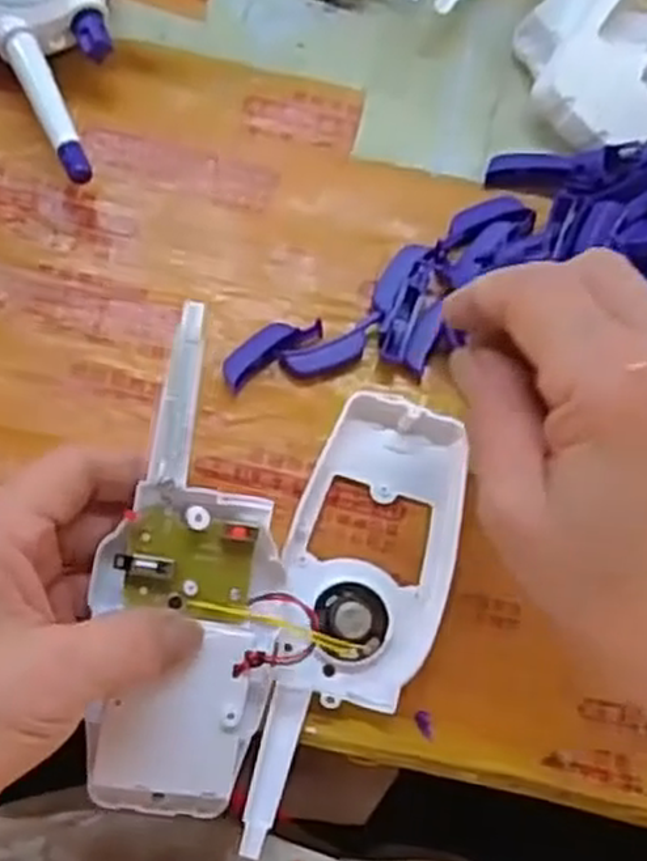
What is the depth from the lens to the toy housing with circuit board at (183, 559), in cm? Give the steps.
Edge pixels: (200, 302), (151, 813)
Real size across the view ≈ 17.0 cm
Size in the image = √((200 - 151)² + (813 - 302)²) = 513 px
Focal length ≈ 960 px
Distance = focal length × real size / size in the image = 960 × 17.0 / 513 = 31.8 cm
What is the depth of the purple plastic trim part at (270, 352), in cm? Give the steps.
Edge pixels: (223, 381), (318, 319)
Real size across the view ≈ 4.3 cm
Size in the image = √((318 - 223)² + (381 - 319)²) = 113 px
Distance = focal length × real size / size in the image = 960 × 4.3 / 113 = 36.5 cm
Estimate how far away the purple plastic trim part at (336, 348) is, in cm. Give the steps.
Edge pixels: (282, 370), (378, 327)
Real size across the view ≈ 4.0 cm
Size in the image = √((378 - 282)² + (370 - 327)²) = 105 px
Distance = focal length × real size / size in the image = 960 × 4.0 / 105 = 36.6 cm
